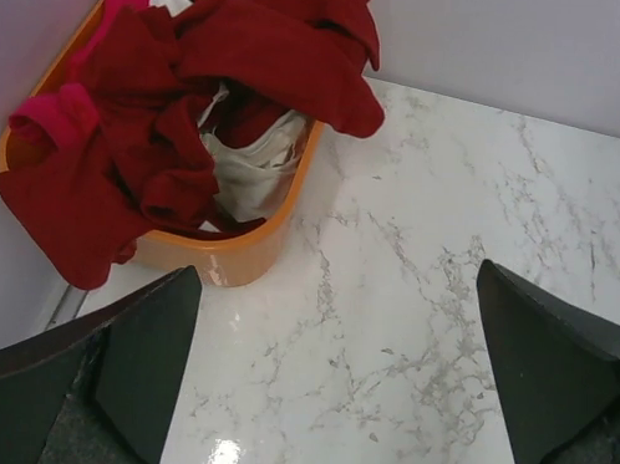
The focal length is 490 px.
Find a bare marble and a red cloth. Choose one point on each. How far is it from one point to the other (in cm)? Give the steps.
Bare marble: pixel (339, 394), depth ≈ 52.2 cm
Red cloth: pixel (140, 177), depth ≈ 40.7 cm
Difference across the image ≈ 27.9 cm
Depth difference = 52.2 - 40.7 = 11.5 cm
Total distance = √(difference across the image² + depth difference²) = √(27.9² + 11.5²) = 30.2 cm
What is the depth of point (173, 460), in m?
0.48
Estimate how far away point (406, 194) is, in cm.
64.5
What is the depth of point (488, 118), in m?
0.72
